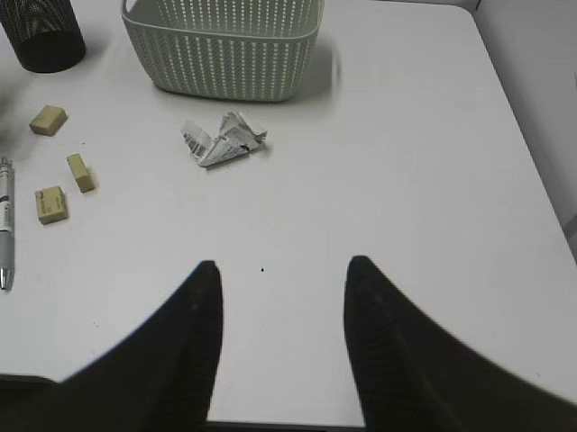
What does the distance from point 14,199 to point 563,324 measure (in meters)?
0.48

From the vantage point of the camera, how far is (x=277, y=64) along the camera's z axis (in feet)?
1.49

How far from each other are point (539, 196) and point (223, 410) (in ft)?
1.17

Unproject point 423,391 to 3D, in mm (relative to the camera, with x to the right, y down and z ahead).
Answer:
(19, 28, 64)

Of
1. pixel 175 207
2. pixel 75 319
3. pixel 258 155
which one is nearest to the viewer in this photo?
pixel 75 319

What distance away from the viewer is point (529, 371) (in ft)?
1.11

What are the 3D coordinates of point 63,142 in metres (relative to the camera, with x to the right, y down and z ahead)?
(-0.230, -0.057, 0.452)

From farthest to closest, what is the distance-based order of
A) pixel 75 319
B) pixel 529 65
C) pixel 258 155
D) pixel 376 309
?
1. pixel 529 65
2. pixel 258 155
3. pixel 75 319
4. pixel 376 309

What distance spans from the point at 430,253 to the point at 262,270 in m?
0.15

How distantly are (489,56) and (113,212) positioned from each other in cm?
50.4

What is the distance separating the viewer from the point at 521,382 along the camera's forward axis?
0.220 feet

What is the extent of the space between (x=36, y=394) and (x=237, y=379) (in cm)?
14.0

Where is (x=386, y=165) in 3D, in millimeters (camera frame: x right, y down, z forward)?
(99, -35, 456)

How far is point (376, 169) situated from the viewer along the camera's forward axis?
0.45 meters

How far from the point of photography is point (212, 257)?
0.38 meters

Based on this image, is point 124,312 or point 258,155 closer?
point 124,312

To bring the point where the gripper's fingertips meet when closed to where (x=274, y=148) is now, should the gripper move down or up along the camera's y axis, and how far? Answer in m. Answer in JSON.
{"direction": "up", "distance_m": 0.079}

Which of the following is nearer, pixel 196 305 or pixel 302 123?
pixel 196 305

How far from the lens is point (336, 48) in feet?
1.90

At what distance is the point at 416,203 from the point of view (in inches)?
16.84

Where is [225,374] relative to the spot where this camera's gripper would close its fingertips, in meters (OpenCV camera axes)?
(-0.046, 0.102, 0.202)

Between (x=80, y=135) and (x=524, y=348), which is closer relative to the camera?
(x=524, y=348)

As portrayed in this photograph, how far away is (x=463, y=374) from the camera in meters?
0.07

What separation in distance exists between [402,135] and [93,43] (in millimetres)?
395

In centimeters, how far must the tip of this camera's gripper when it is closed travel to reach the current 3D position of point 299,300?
24.6

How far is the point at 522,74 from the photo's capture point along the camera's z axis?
541 millimetres

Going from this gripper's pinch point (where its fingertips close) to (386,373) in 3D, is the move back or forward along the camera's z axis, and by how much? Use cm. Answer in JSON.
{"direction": "back", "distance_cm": 3.7}
